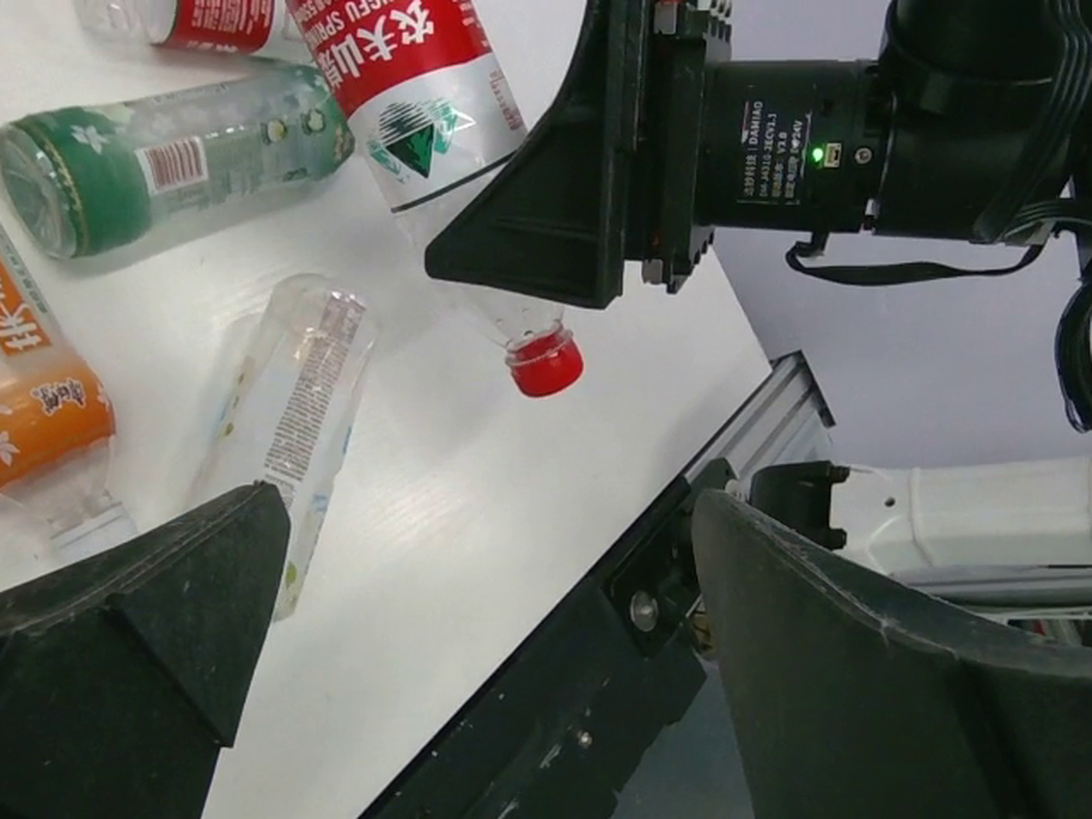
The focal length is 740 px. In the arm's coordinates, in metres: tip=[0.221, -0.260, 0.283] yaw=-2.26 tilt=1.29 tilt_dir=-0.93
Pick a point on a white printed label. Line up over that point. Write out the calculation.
White printed label: pixel (176, 162)
Spot straight below the gripper: (147, 589)
Error right in the image ~ -0.029 m (as if seen from straight overhead; perspective puts the point's pixel right of the landing spot)
Error up in the image ~ 0.197 m
Image right, in the arm's axes = (cos(yaw), sin(yaw)) = (cos(-2.26), sin(-2.26)) = (-0.636, -0.772)
Image up, in the arm's axes = (-sin(yaw), cos(yaw)) = (0.772, -0.636)
Move = error right * image right + error up * image up = -0.029 * (-0.636, -0.772) + 0.197 * (0.772, -0.636) = (0.171, -0.103) m
Target = tip + move = (0.221, -0.260) + (0.171, -0.103) = (0.392, -0.363) m
Distance to move = sqrt(0.171**2 + (-0.103)**2) = 0.200 m
Lined up before moving (within 0.02 m)? 0.200 >= 0.02, so no
